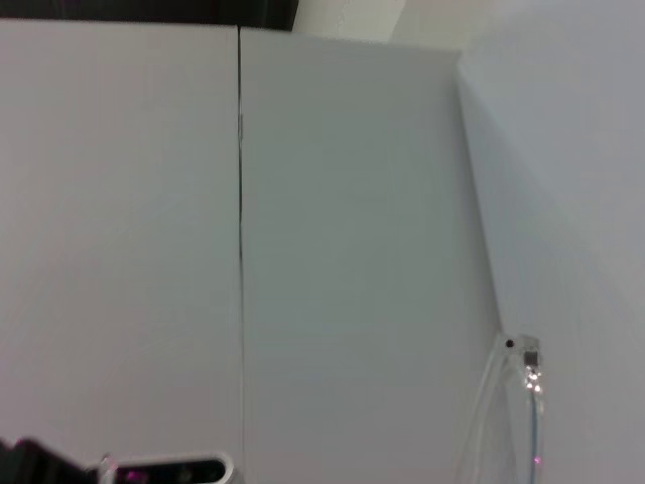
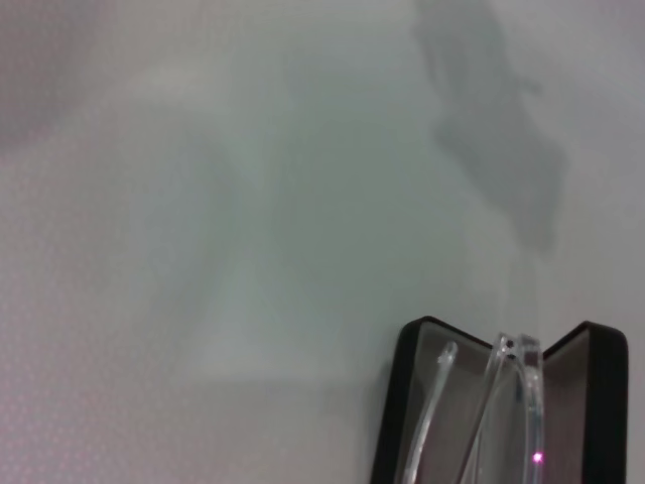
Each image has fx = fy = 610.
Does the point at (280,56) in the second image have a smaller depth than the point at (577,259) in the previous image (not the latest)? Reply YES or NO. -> YES
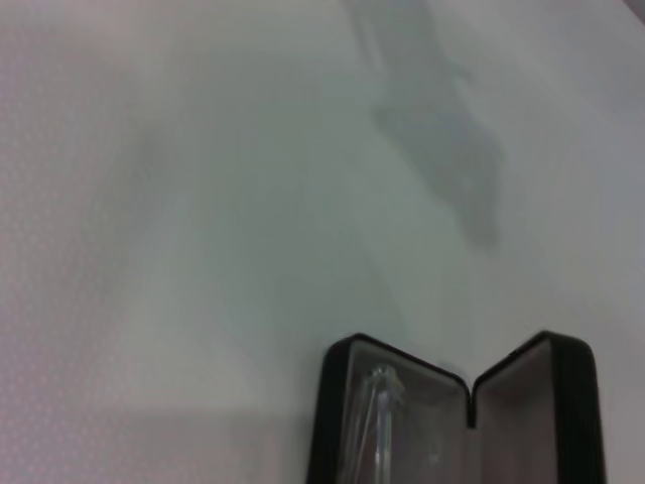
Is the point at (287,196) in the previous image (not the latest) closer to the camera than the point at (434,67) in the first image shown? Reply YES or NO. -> YES
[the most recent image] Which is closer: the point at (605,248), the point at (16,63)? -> point at (16,63)
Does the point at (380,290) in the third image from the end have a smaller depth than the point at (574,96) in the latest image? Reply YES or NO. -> NO
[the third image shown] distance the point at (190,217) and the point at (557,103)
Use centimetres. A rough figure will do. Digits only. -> 28
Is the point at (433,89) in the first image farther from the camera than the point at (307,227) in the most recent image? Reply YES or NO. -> YES
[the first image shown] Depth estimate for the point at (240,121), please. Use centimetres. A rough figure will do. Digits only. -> 94
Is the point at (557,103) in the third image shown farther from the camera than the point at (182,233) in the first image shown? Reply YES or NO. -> NO
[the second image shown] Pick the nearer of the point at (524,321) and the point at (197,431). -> point at (197,431)
